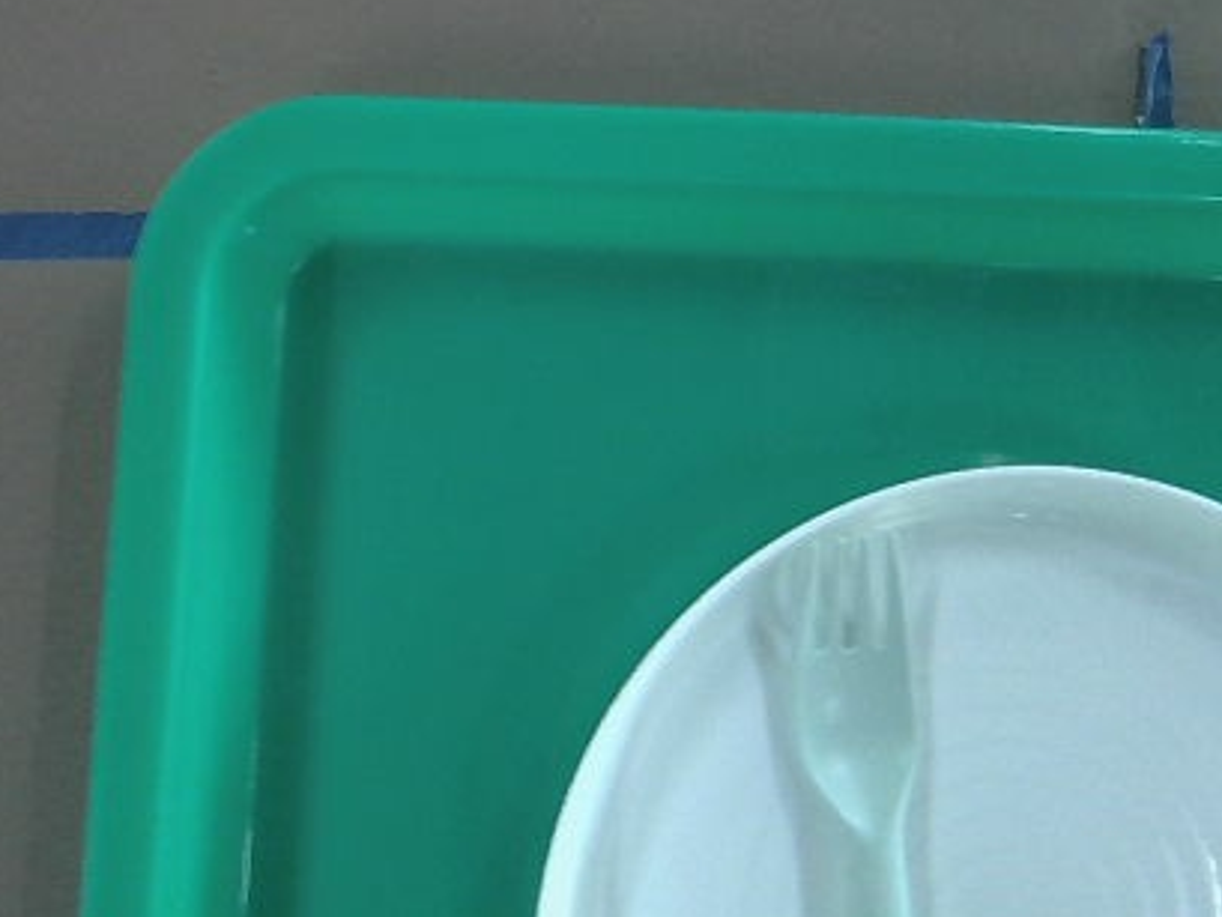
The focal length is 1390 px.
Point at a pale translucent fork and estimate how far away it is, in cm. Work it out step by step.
Location: (841, 682)
Edges: (790, 766), (921, 751)
Span in pixels = √((921 − 790)² + (766 − 751)²) = 132 px
Real span ≈ 2.6 cm
Distance = focal length × real span ÷ span in pixels = 1390 × 2.6 ÷ 132 = 27.4 cm
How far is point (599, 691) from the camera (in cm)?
28.3
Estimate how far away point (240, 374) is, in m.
0.267
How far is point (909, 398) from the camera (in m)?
0.289
